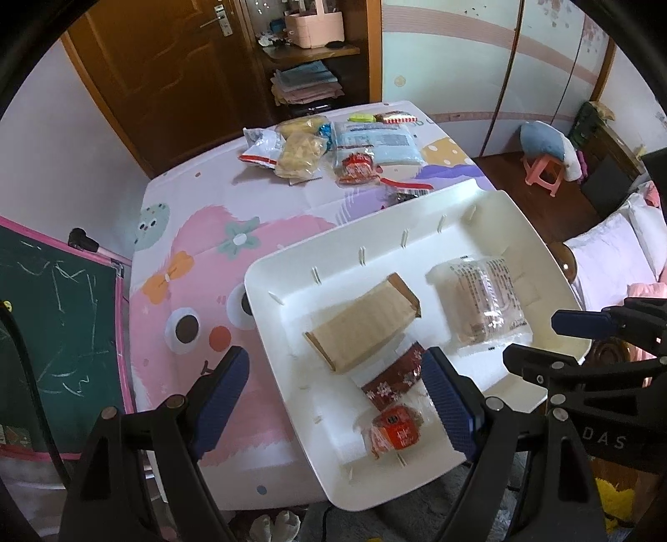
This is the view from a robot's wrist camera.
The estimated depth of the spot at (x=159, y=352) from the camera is 12 inches.
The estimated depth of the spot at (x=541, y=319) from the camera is 10 inches.
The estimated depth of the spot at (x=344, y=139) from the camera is 16 inches.
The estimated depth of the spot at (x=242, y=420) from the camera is 10 inches.
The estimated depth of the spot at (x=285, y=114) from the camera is 43 inches.
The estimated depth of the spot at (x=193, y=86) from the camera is 35 inches.
